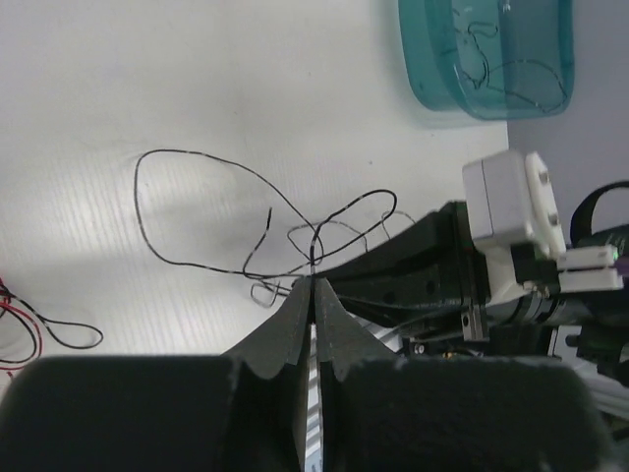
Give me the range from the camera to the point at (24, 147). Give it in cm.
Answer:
24.6 cm.
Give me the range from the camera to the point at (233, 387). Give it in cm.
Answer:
3.2 cm.
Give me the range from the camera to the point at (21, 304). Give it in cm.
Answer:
24.8 cm.
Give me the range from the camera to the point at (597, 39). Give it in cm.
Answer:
59.5 cm.
